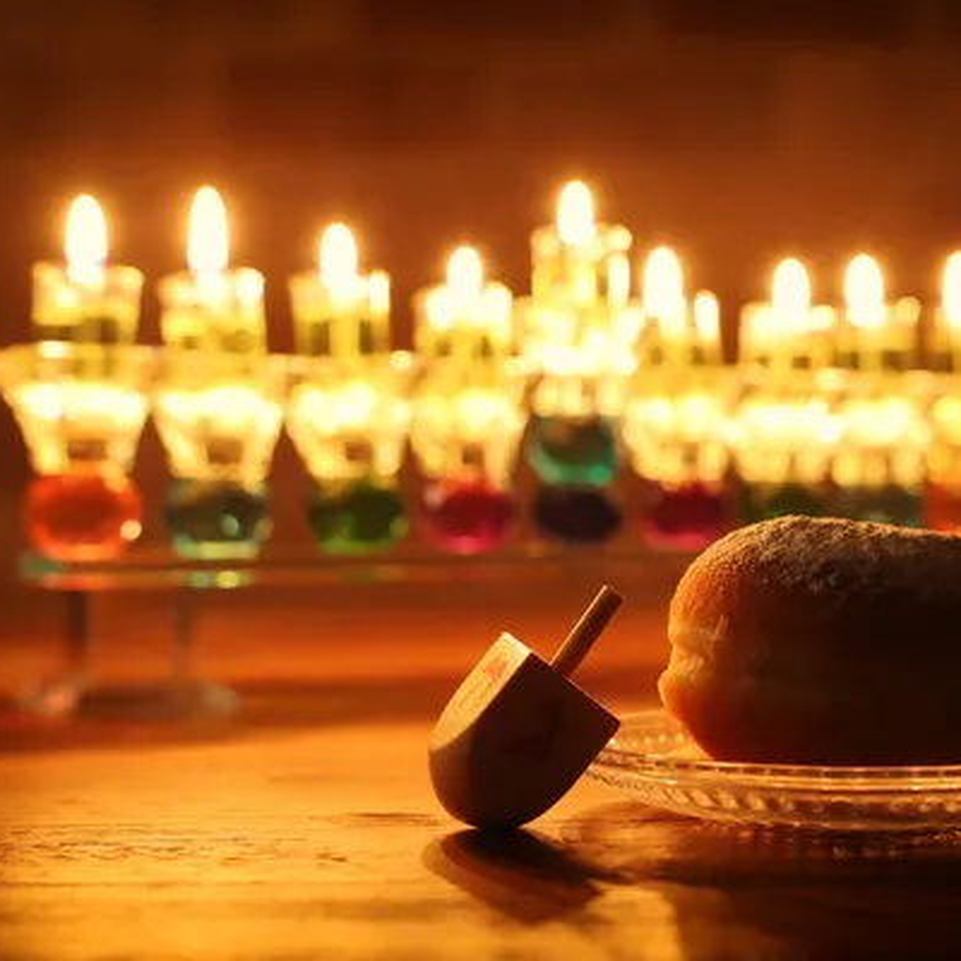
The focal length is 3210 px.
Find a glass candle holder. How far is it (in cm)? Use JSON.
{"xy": [78, 440], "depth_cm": 111.3}
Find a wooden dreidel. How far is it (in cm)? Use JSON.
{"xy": [520, 729], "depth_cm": 79.2}
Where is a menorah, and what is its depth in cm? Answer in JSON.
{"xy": [484, 416], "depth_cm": 120.6}
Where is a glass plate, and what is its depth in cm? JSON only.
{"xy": [849, 789], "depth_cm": 77.5}
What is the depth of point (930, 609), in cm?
78.9
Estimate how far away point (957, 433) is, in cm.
129.6
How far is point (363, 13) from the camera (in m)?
1.611
